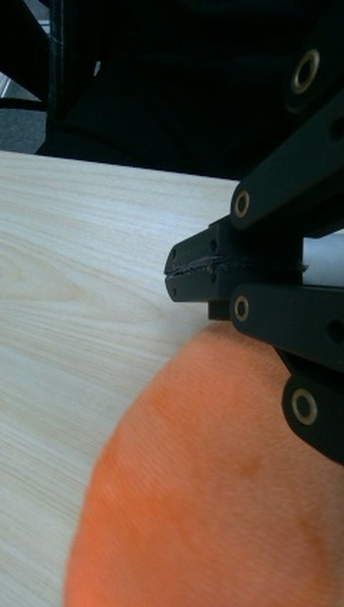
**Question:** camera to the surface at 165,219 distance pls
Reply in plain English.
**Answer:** The camera's distance to the surface at 165,219 comes out to 0.148 m.

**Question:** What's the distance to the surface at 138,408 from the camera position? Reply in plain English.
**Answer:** As far as I can tell, the surface at 138,408 is 0.129 m from the camera.

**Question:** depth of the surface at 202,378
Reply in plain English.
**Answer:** The range from the camera to the surface at 202,378 is 0.119 m.

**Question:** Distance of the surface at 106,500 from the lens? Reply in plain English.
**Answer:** The surface at 106,500 has a depth from the camera of 0.123 m.

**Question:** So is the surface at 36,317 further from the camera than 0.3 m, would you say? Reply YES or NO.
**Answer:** NO

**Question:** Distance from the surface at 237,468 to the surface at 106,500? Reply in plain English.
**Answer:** The vector from the surface at 106,500 to the surface at 237,468 has a length of 0.055 m.

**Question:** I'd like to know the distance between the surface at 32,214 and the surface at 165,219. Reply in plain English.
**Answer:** The real-world distance between the surface at 32,214 and the surface at 165,219 is approximately 0.077 m.

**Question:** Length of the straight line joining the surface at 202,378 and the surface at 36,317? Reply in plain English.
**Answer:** Measured point to point, the surface at 202,378 and the surface at 36,317 are 0.091 m apart.

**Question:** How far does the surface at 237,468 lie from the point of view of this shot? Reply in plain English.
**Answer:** Looking through the camera, the surface at 237,468 is about 0.110 m away.

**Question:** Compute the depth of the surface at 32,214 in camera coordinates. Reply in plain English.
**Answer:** The distance between the lens and the surface at 32,214 is 0.170 m.

